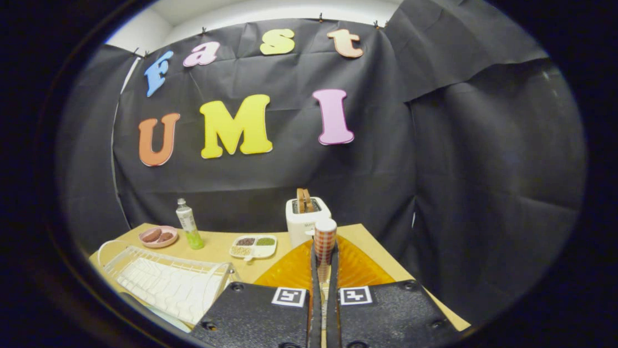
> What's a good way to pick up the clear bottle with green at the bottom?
Grip it gently, keeping it upright
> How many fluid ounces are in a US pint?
There are 16 fluid ounces in a US pint.
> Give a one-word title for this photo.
Breakfast
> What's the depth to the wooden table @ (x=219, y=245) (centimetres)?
~56.4cm
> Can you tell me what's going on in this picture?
A gripper holds a small patterned cylinder over a wooden table set with a toaster, a bottle, dishes and a white rack, with colorful letters hung on a black curtain behind.
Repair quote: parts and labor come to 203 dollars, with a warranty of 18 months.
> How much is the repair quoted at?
The repair is quoted at 203 dollars.
